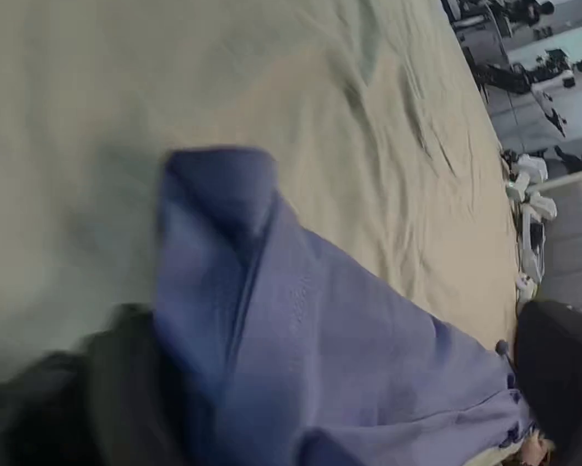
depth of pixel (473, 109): 66.0 centimetres.
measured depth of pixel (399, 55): 27.7 centimetres.
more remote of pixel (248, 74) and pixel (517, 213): Pixel (517, 213).
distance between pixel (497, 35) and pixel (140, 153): 430.1 centimetres.
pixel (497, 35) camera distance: 267.0 centimetres.
